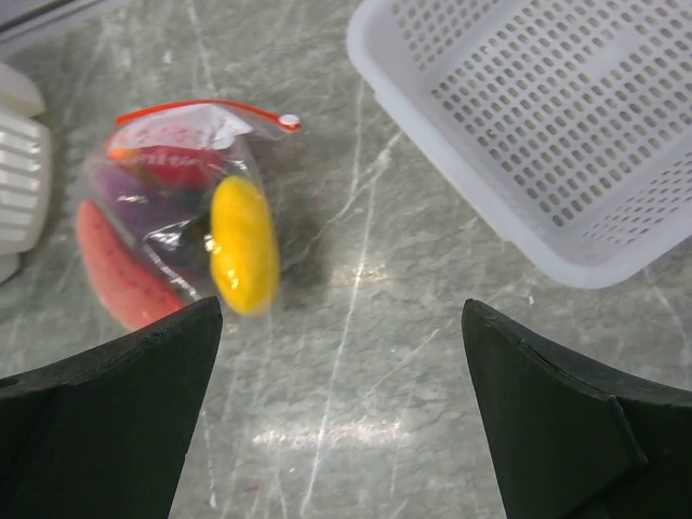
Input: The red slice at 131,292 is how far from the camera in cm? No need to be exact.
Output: 36 cm
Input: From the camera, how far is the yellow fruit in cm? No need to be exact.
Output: 34 cm
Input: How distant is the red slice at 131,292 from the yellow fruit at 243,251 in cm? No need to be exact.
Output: 11 cm
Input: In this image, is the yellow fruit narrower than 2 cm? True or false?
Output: false
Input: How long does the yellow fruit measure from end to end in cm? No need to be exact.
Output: 12 cm
